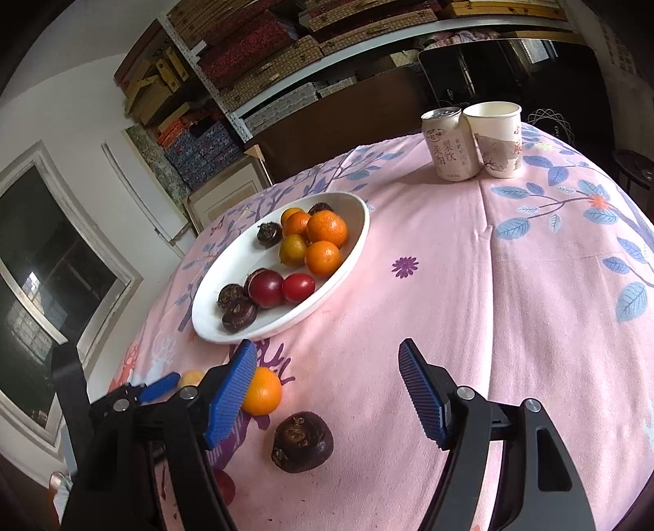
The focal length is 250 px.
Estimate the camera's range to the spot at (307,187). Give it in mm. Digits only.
485
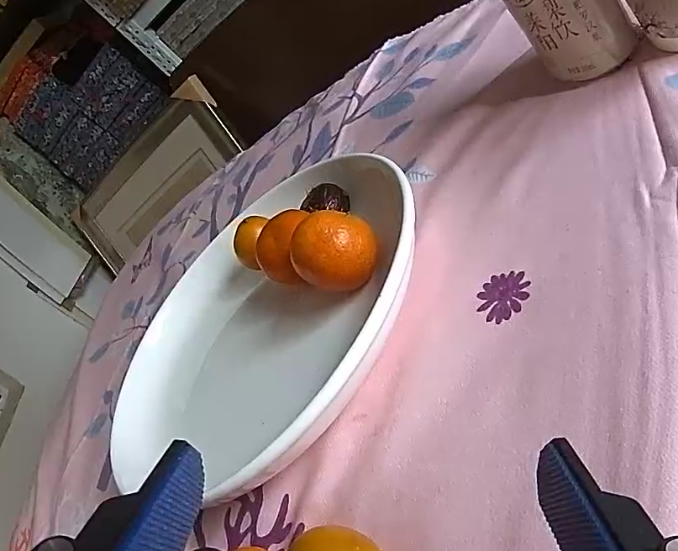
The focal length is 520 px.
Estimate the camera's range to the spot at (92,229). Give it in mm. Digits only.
1493
